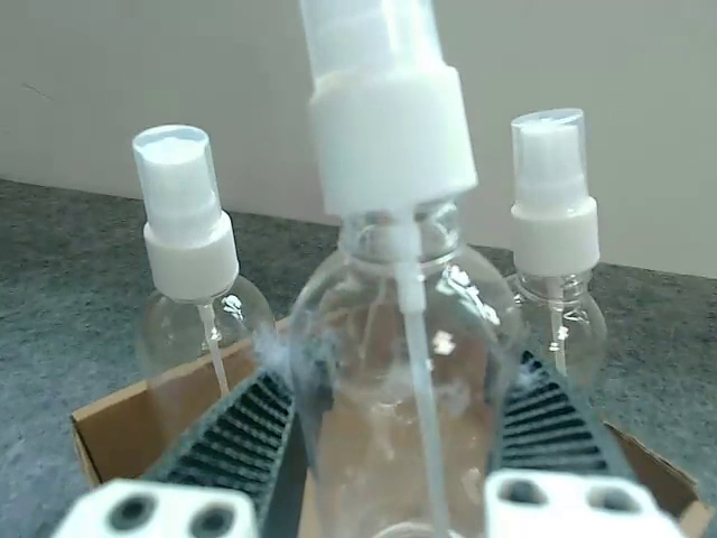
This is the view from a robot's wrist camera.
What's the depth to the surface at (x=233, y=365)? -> ~15.9 cm
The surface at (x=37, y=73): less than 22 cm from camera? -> No
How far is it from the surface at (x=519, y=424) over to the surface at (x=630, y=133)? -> ~26.9 cm
